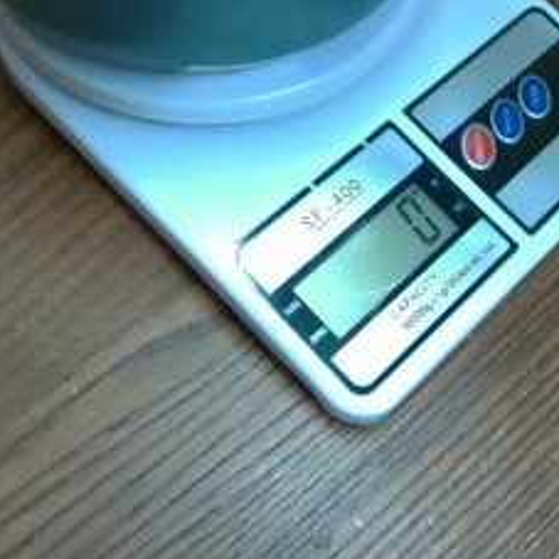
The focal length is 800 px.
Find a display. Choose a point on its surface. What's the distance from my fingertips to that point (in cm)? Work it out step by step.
Where the fingertips would meet: pixel (345, 529), depth ≈ 9.5 cm
Display: pixel (375, 259), depth ≈ 23.0 cm
Ahead = object depth − fingertip depth = 23.0 − 9.5 = 13.5 cm
Right of the fingertips ≈ 0.7 cm
Down from the fingertips ≈ -3.0 cm
Distance = √(ahead² + right² + down²) = √(13.5² + 0.7² + (-3.0)²) = 13.8 cm
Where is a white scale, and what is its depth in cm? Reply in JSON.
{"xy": [363, 210], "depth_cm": 23.5}
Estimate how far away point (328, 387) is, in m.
0.21
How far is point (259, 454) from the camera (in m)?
0.22
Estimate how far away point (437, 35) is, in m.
0.26
